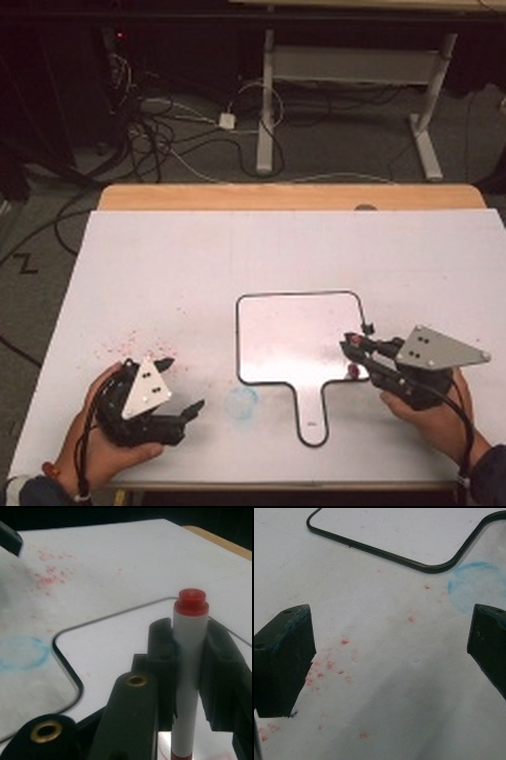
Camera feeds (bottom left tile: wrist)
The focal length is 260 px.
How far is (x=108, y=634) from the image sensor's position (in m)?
0.25

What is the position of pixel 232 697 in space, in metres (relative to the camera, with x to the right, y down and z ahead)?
(0.031, 0.019, 0.073)

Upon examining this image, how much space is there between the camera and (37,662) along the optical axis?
225mm

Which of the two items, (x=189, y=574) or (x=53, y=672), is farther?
(x=189, y=574)

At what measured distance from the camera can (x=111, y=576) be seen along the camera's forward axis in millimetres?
353

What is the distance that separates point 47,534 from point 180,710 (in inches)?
17.21

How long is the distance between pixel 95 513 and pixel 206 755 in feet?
3.51

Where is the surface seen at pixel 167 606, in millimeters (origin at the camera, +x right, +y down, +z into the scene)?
(49, -32, 295)

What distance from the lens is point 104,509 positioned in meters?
1.07

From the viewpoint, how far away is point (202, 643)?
0.09m

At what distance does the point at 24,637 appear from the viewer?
0.819 ft

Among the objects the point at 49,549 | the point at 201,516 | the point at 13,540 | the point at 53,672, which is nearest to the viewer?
the point at 53,672

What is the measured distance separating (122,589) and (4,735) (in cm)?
20.5

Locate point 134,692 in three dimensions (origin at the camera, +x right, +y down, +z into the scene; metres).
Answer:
(0.002, 0.015, 0.066)

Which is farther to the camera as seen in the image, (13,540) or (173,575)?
(173,575)

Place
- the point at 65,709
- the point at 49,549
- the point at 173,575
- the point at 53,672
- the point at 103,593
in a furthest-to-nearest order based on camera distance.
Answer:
the point at 49,549 → the point at 173,575 → the point at 103,593 → the point at 53,672 → the point at 65,709

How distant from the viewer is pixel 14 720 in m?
0.18

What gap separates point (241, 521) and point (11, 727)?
154.2 centimetres

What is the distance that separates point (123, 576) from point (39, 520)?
73.3 cm

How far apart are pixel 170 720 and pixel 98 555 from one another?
14.19 inches

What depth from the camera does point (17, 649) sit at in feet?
0.78

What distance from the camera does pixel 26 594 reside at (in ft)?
1.01

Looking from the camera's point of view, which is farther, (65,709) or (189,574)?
(189,574)
